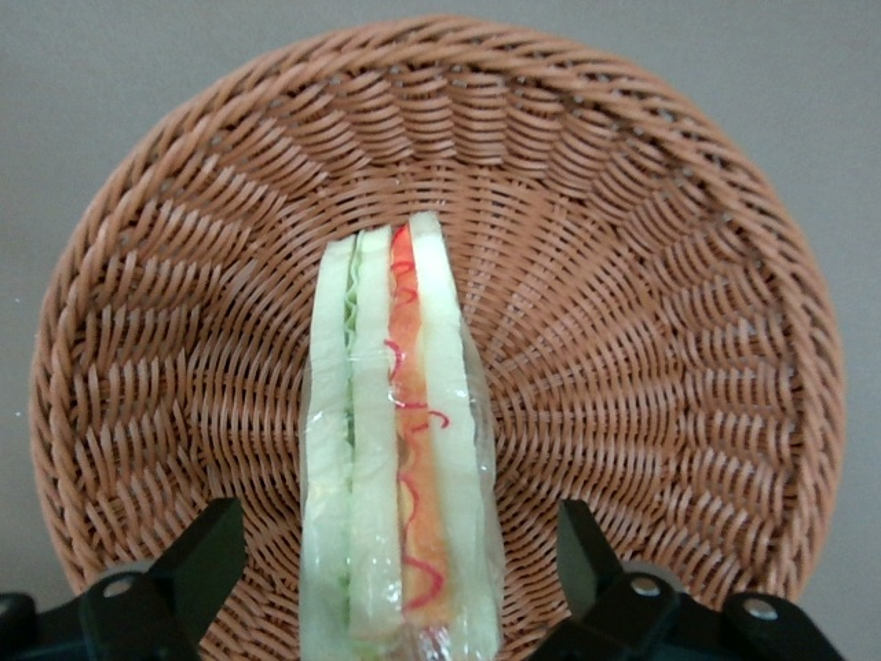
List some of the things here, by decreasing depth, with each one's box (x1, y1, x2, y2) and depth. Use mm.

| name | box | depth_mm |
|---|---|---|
| brown wicker basket | [32, 18, 844, 660] | 226 |
| wrapped sandwich | [299, 213, 504, 661] | 130 |

